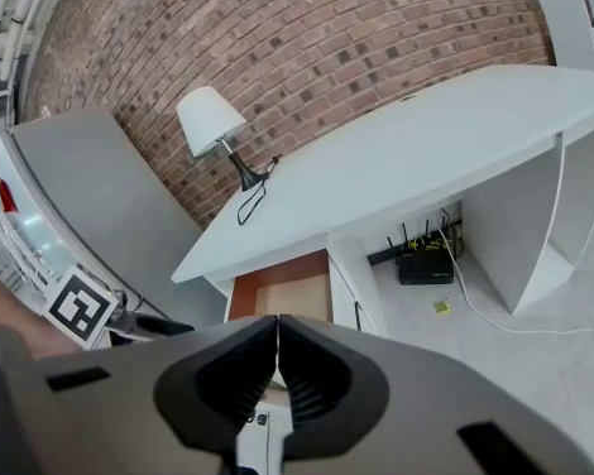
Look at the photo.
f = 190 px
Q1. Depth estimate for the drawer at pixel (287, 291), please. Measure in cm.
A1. 52.9cm

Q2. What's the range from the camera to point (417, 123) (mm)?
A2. 335mm

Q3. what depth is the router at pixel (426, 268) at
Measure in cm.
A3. 82.0cm

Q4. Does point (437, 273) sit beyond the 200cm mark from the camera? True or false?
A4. False

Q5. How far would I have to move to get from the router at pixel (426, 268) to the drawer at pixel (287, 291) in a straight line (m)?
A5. 0.703m

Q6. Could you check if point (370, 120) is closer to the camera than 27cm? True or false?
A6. False

